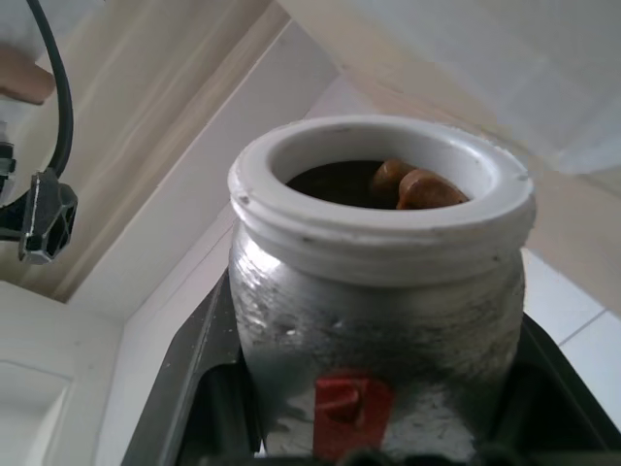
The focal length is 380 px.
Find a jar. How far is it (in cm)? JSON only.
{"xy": [328, 301], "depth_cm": 5.3}
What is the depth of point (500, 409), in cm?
6.3
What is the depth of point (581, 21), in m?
0.117
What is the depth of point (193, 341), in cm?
6.3
